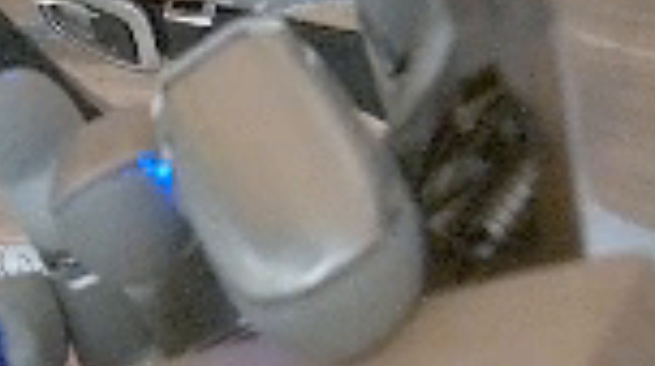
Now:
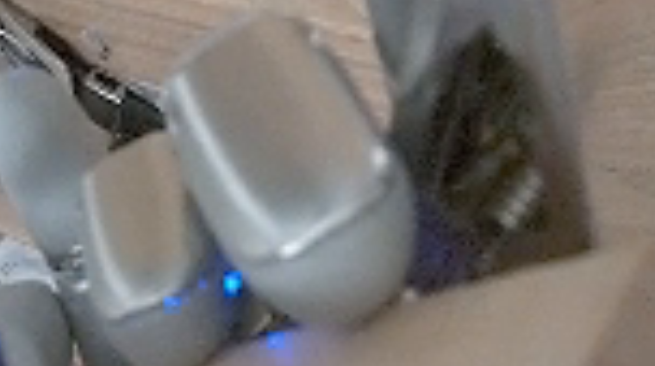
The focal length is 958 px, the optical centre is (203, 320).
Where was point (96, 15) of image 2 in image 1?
out of view
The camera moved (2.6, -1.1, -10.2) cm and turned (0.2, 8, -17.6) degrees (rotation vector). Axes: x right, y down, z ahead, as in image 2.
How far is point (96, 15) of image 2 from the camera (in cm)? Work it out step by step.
In image 1: out of view, so can't triangulate
Depth by eye ≈ 47.9 cm
